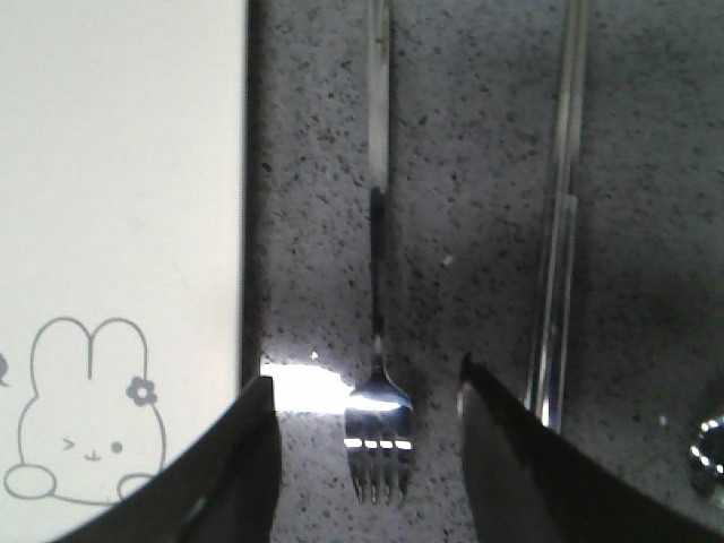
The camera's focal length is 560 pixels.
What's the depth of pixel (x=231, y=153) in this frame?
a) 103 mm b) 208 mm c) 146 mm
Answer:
b) 208 mm
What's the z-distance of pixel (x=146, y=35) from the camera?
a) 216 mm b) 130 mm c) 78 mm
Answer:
a) 216 mm
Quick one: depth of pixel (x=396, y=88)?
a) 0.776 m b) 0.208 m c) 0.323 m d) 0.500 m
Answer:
b) 0.208 m
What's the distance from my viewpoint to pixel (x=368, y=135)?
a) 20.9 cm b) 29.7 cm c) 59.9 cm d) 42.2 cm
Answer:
a) 20.9 cm
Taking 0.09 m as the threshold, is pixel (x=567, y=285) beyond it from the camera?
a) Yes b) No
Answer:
a) Yes
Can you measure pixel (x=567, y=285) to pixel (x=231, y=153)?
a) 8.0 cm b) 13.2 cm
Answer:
b) 13.2 cm
